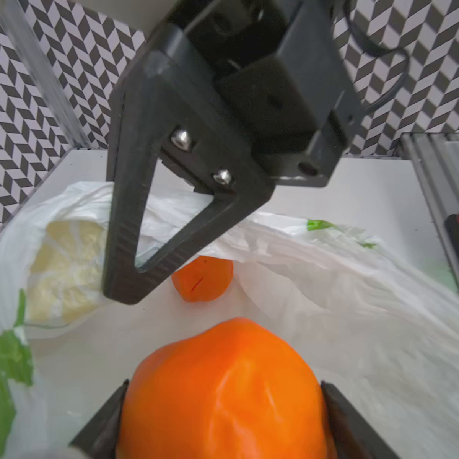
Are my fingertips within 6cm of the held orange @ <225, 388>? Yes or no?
yes

